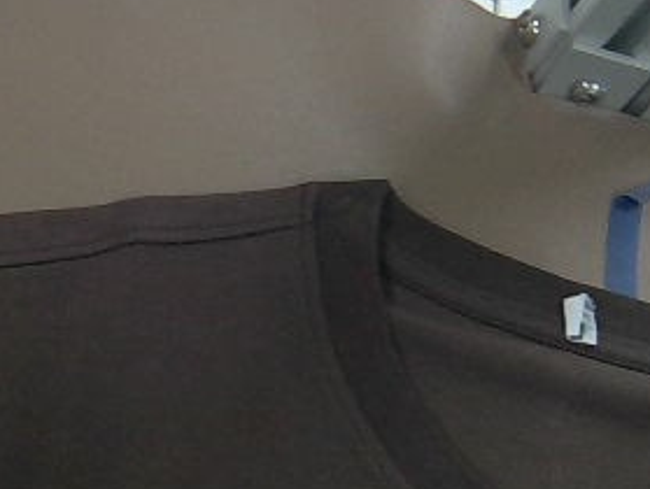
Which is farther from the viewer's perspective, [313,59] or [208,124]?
[313,59]

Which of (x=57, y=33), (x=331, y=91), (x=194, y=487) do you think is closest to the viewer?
(x=194, y=487)

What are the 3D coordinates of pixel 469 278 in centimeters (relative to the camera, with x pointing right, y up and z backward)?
(3.9, -1.0, -30.9)

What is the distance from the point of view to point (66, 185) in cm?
28.3

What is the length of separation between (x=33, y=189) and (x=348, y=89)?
0.10 metres

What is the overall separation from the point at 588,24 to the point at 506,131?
38 millimetres

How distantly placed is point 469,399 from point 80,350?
0.10 meters

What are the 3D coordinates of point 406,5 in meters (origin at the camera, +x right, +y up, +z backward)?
(0.025, 0.075, -0.350)

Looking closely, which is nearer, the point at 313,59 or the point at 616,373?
the point at 616,373

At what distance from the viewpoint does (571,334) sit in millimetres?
309

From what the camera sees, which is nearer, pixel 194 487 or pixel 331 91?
pixel 194 487

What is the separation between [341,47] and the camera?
0.34 meters

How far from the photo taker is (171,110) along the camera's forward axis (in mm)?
306

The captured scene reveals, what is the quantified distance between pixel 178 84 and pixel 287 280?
6.8cm

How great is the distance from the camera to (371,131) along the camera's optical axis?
32.4cm

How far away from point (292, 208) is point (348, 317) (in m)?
0.04

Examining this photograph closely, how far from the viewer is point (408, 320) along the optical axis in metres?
0.30

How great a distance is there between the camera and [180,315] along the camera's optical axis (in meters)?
0.28

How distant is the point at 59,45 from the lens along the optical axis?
0.999 feet

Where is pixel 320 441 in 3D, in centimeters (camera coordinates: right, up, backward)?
(-0.1, -4.9, -27.1)

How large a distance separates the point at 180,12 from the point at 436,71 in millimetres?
80

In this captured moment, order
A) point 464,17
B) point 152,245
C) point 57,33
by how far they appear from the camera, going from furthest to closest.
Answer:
point 464,17 > point 57,33 > point 152,245

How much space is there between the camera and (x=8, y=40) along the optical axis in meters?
0.30
